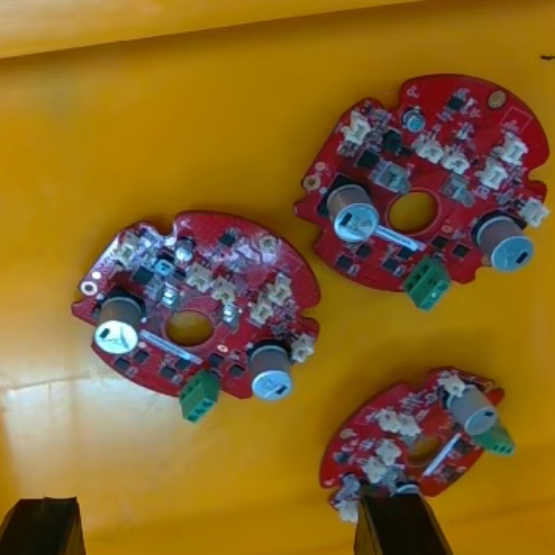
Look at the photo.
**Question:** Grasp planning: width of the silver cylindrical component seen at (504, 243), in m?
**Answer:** approx. 0.015m

